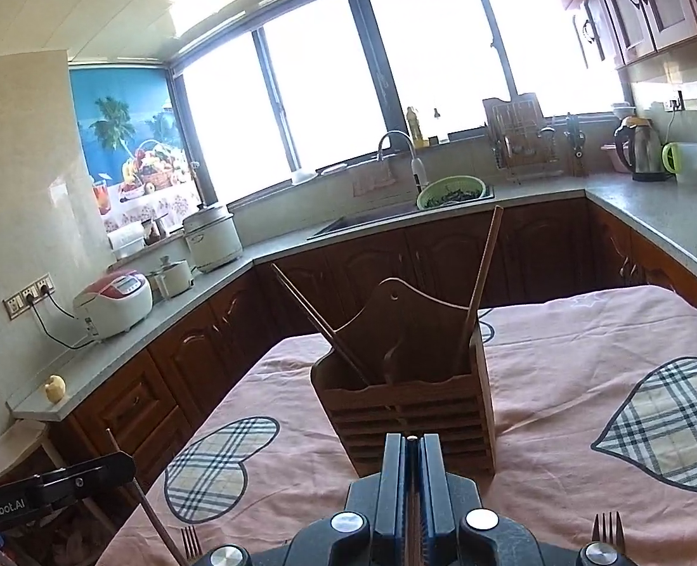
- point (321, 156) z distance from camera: 204 centimeters
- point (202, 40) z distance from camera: 195 centimeters
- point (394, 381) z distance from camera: 29 centimeters
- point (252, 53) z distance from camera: 194 centimeters
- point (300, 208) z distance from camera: 204 centimeters
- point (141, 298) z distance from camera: 122 centimeters
